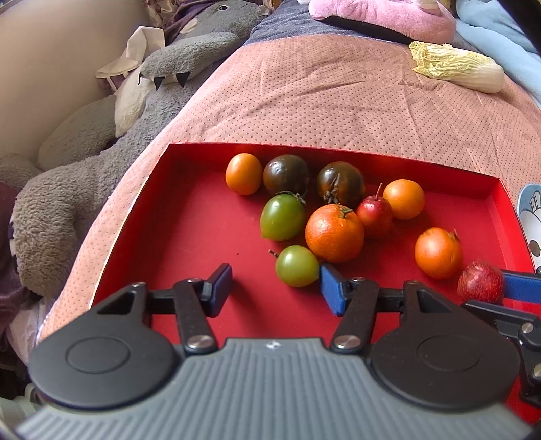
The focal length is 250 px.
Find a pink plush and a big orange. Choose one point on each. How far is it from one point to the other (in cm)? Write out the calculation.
Pink plush: at (404, 17), depth ≈ 35.0 cm
Big orange: at (335, 231), depth ≈ 15.2 cm
Offset in the image plane ≈ 46.6 cm
Depth offset = 35.0 − 15.2 = 19.8 cm
Distance = √(offset in the image plane² + depth offset²) = √(46.6² + 19.8²) = 50.6 cm
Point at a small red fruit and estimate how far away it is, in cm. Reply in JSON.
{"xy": [374, 211], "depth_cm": 16.7}
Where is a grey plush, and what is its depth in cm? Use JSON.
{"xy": [85, 133], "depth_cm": 63.8}
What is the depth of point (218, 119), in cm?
27.3
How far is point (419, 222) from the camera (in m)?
0.19
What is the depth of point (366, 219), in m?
0.17
